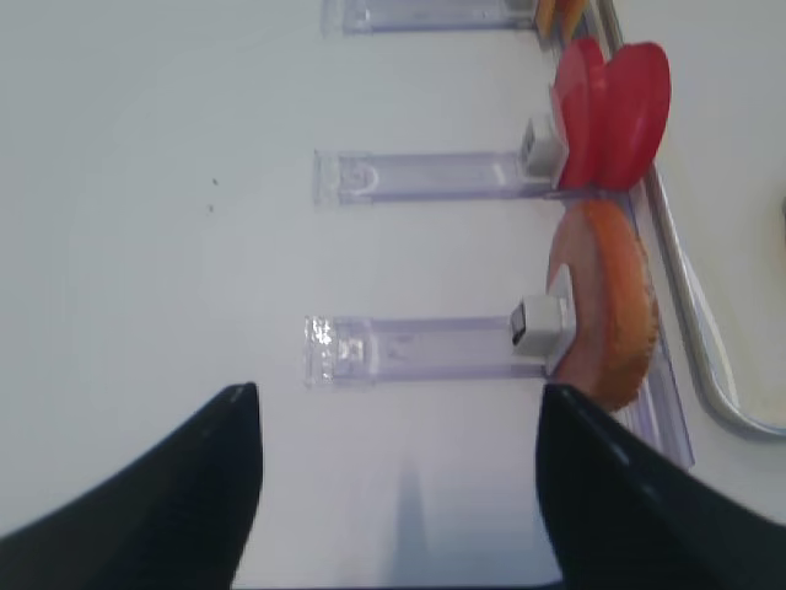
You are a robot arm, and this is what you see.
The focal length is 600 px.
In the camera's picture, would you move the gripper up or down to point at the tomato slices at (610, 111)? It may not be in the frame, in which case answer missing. up
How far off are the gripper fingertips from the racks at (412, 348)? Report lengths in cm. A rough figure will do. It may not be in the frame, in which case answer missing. roughly 20 centimetres
